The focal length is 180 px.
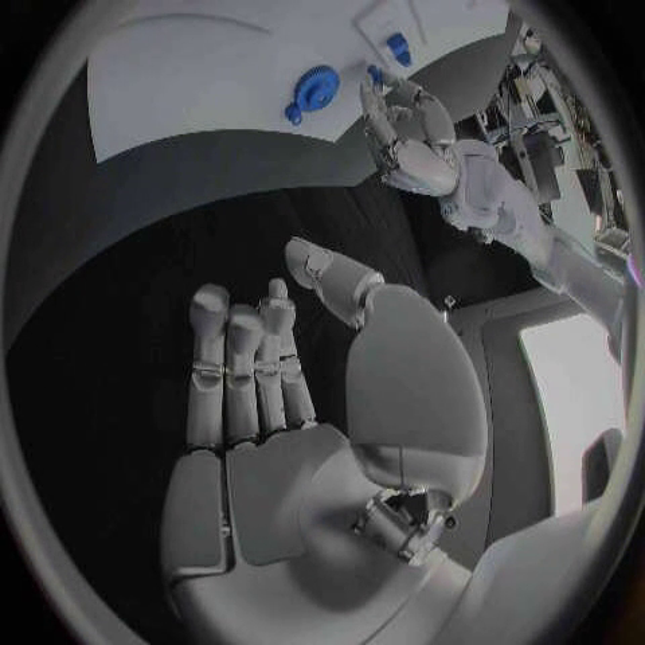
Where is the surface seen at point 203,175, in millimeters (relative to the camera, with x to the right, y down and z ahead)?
(-166, -172, 200)

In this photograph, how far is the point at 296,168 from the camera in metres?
0.350

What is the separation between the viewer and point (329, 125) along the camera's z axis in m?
0.255

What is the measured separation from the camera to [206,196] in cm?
24.8

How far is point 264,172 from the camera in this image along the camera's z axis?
0.295m

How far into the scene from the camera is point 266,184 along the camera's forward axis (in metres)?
0.342

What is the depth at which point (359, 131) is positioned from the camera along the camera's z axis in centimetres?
31.3

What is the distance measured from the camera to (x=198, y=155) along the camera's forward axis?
0.162 m

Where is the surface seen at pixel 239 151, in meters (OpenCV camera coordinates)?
(-0.113, -0.201, 0.205)

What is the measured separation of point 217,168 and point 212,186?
0.036 meters

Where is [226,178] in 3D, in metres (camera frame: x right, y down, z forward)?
(-0.150, -0.191, 0.241)

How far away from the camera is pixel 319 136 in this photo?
0.894ft

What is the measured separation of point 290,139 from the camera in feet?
0.801
